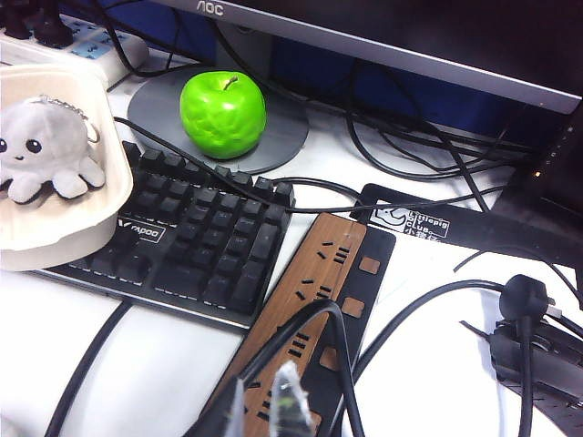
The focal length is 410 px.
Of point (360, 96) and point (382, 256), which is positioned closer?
point (382, 256)

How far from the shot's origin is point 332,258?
1.060 ft

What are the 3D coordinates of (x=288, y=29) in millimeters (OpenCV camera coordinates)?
(-7, -157, 347)

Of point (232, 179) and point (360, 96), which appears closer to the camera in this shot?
point (232, 179)

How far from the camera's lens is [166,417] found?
10.13 inches

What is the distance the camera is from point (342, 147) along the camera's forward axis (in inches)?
19.03

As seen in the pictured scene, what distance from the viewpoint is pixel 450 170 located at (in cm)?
48.1

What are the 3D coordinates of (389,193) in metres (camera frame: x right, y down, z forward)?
(0.098, -0.025, 0.436)

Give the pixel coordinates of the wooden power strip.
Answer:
(309, 298)

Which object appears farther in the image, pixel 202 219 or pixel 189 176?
pixel 189 176

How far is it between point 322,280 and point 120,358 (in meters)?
0.15

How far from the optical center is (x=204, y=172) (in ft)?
1.18

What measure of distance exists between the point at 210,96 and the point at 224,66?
0.15 m

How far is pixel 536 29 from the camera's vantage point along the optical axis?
0.998ft

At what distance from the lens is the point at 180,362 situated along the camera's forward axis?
281 millimetres

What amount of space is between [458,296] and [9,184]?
1.179ft

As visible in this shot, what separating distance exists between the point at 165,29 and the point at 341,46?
0.31m

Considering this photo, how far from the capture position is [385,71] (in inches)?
20.44
